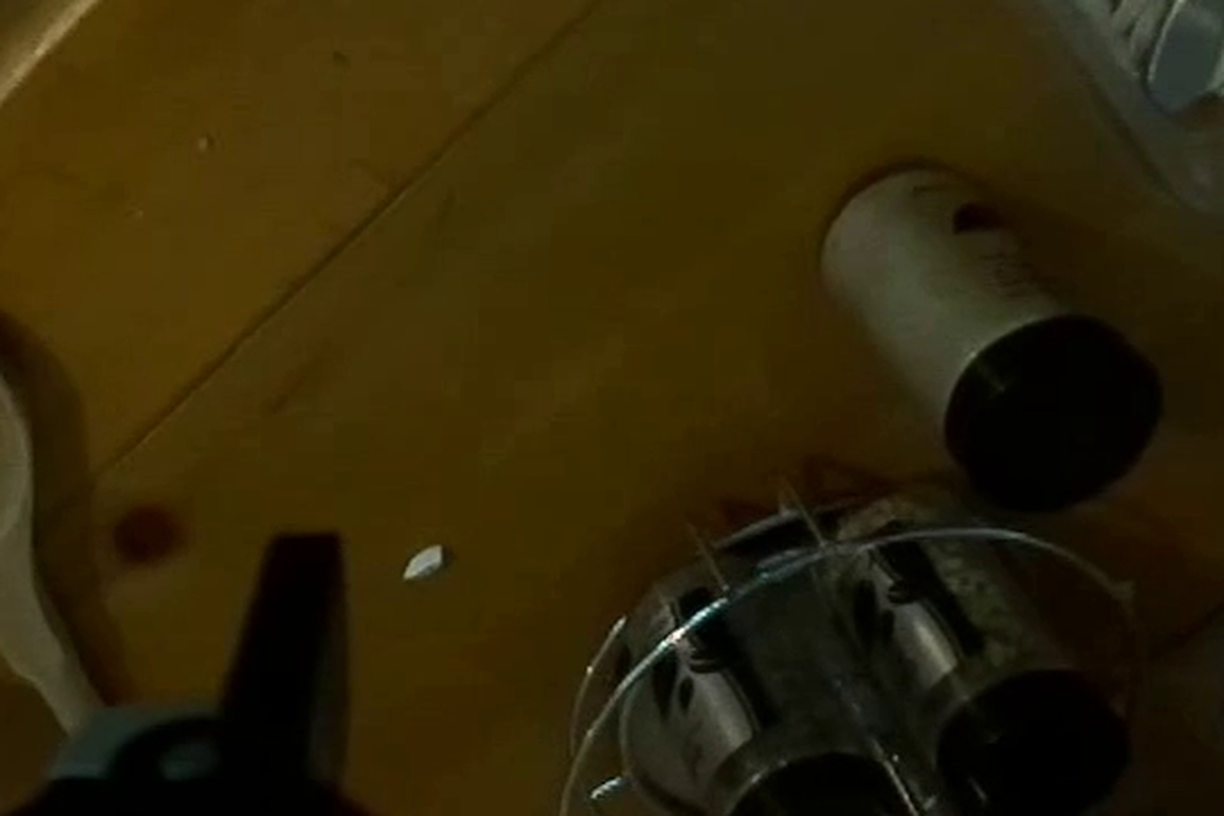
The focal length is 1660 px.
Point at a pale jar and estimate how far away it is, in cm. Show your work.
Location: (930, 277)
Endpoints: (865, 182), (1109, 486)
Size in the image = √((1109 − 865)² + (486 − 182)²) = 390 px
Real size ≈ 9.6 cm
Depth = focal length × real size ÷ size in the image = 1660 × 9.6 ÷ 390 = 40.9 cm
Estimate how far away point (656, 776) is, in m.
0.523
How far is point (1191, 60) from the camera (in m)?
0.362
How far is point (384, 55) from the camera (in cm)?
37.2
